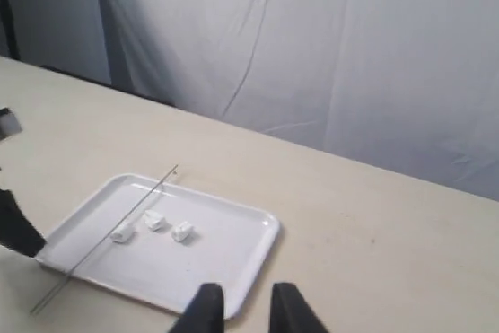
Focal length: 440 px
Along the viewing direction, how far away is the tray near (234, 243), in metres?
From the lens, the tray near (234, 243) is about 0.561 metres away.
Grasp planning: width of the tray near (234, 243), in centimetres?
The tray near (234, 243) is roughly 25.7 centimetres across.
